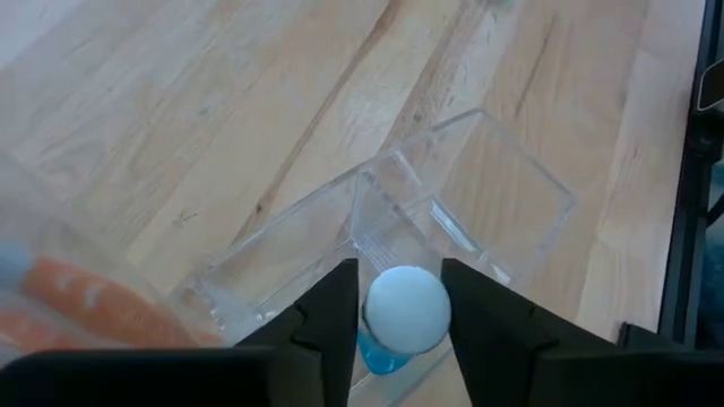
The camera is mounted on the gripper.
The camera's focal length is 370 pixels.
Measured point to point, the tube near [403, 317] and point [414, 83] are 0.202 m apart.
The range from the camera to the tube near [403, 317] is 0.088 m.
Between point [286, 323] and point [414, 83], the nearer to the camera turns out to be point [286, 323].
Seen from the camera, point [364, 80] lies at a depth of 0.252 m.
